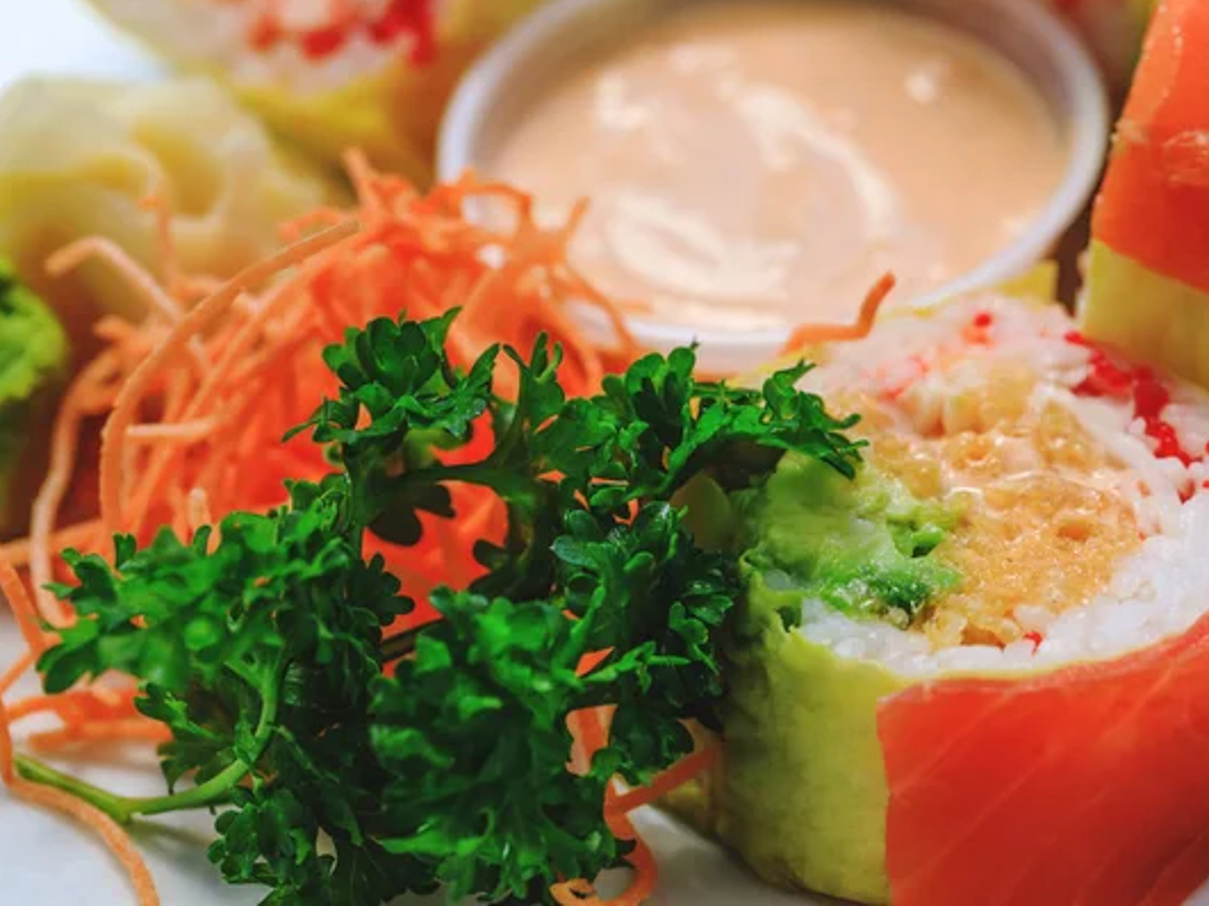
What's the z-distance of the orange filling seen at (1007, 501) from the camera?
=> The camera is 0.207 meters from the orange filling seen at (1007, 501).
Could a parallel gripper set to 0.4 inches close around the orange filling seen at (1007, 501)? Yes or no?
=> no
